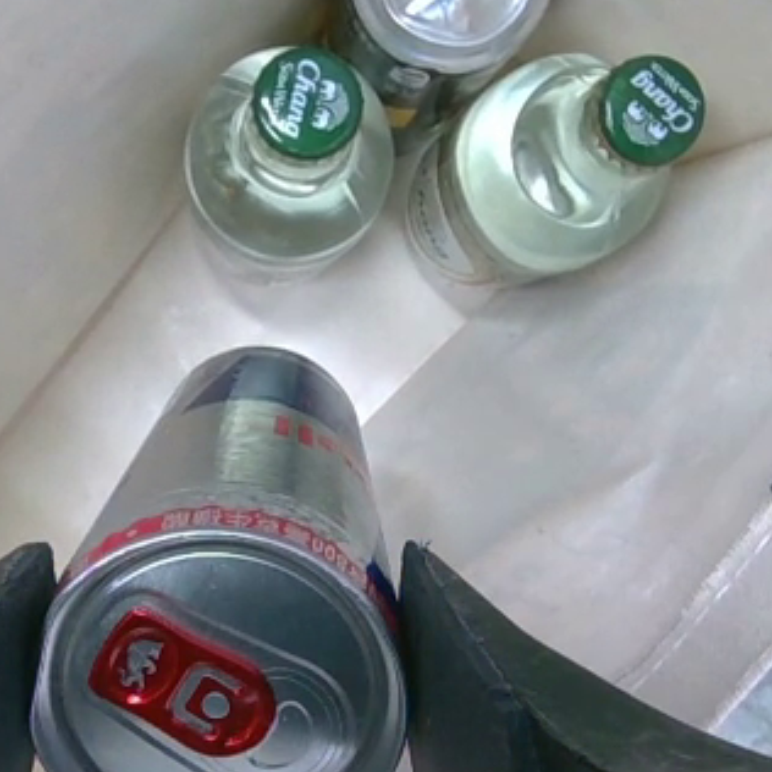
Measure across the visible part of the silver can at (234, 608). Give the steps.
Physical size ~ 4.6 cm
Edge pixels: (45, 633), (392, 589)
Apparent size = sqrt((392 - 45)**2 + (633 - 589)**2) = 350 px
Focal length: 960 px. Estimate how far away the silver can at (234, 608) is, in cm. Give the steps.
Depth = focal length * physical size / apparent size = 960 * 4.6 / 350 = 12.6 cm
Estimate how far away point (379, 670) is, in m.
0.12
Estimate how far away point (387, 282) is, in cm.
40.1
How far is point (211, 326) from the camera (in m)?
0.40
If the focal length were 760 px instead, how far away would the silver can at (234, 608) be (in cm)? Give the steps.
Depth = focal length * physical size / apparent size = 760 * 4.6 / 350 = 10.0 cm
